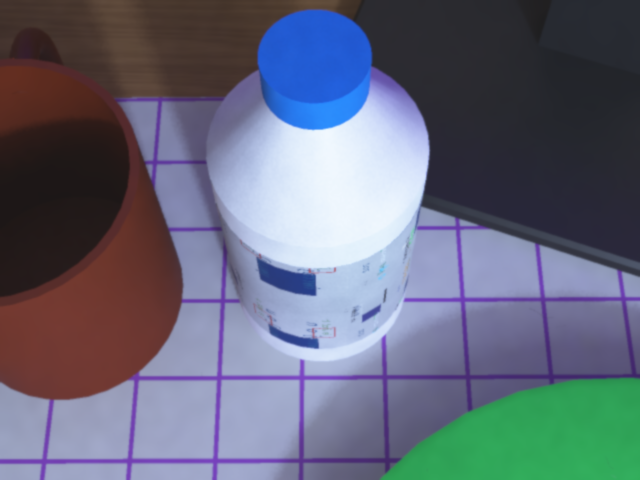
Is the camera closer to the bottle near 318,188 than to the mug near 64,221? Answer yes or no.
Yes
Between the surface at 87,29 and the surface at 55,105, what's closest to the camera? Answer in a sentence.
The nearer one is the surface at 55,105.
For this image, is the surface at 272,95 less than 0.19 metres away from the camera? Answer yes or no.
No
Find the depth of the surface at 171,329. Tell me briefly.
Around 0.382 metres.
